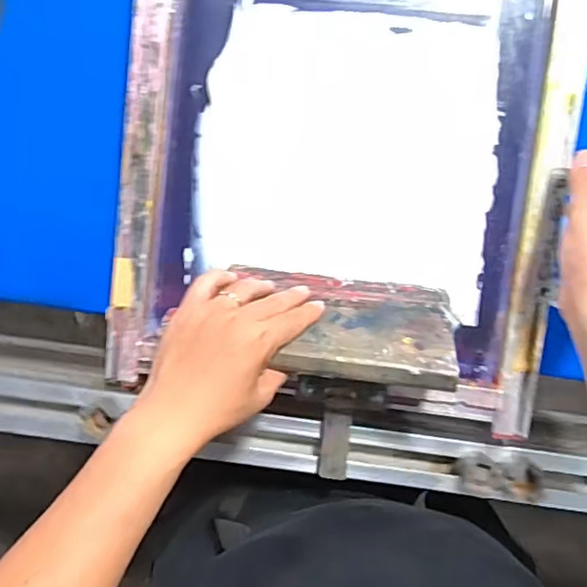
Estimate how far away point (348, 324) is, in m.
0.481
